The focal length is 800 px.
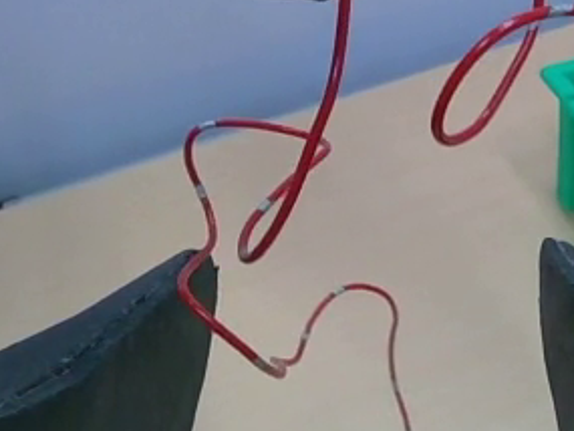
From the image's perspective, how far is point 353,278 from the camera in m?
0.443

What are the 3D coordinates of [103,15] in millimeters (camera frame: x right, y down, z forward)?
(-124, -138, 560)

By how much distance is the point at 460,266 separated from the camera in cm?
43.2

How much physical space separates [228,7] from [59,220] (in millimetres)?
189

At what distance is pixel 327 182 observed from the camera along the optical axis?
1.686 ft

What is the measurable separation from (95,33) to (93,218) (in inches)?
5.20

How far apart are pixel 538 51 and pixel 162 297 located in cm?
53.4

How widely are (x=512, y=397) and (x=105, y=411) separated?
11.66 inches

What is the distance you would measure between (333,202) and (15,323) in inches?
7.58

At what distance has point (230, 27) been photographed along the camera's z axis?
587mm

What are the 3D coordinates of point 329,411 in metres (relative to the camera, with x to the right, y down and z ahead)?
(0.021, 0.091, 0.379)

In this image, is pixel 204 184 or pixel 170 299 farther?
pixel 204 184

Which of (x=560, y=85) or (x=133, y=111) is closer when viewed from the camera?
(x=560, y=85)

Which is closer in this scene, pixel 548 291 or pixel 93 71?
pixel 548 291

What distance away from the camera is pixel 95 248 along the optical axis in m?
0.510

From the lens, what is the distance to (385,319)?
41.6cm

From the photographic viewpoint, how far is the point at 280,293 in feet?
1.465

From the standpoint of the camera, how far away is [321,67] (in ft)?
2.045

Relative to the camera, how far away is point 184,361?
0.133 m

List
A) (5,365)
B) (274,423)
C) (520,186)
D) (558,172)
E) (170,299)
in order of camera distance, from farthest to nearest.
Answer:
(520,186) → (558,172) → (274,423) → (170,299) → (5,365)

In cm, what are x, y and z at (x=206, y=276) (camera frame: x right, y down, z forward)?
(-1.4, 1.1, 14.8)

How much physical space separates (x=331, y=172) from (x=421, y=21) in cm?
18.8

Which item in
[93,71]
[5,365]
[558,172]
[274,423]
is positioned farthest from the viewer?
[93,71]
